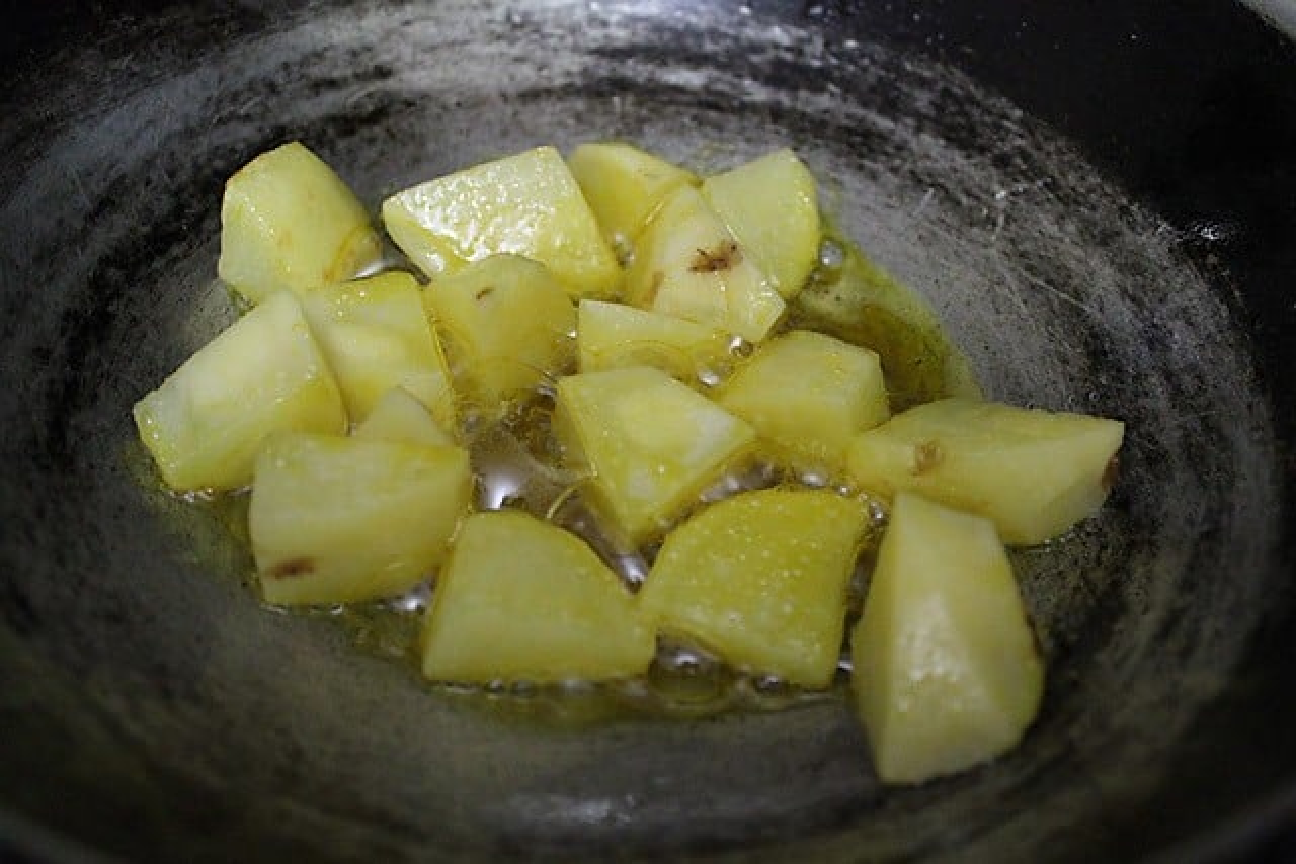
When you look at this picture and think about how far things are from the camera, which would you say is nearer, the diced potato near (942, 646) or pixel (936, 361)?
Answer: the diced potato near (942, 646)
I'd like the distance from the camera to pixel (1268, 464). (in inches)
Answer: 12.0 inches
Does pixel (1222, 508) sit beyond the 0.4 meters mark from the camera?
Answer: no
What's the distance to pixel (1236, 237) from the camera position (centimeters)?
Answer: 33.0 centimeters
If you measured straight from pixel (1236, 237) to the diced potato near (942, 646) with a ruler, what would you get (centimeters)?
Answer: 9.9 centimeters
